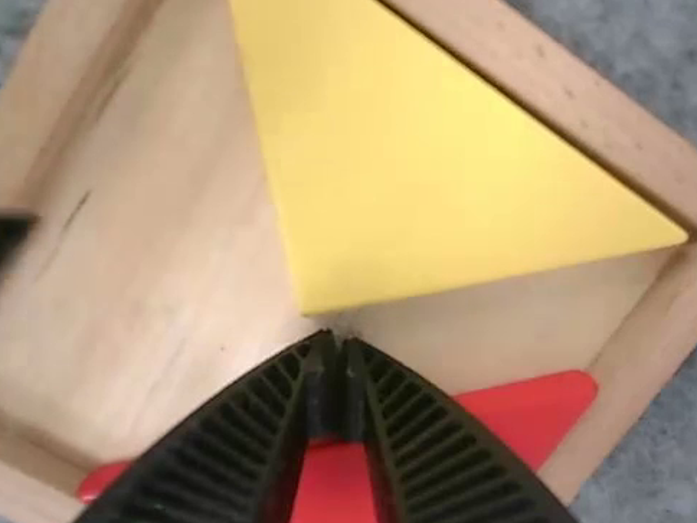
the tray near column 589, row 114 depth from viewpoint = 0.11 m.
the red triangle near column 516, row 409 camera depth = 0.12 m.
d(the yellow triangle near column 402, row 149, the red triangle near column 516, row 409) = 0.05 m.
the yellow triangle near column 402, row 149 camera range = 0.11 m.
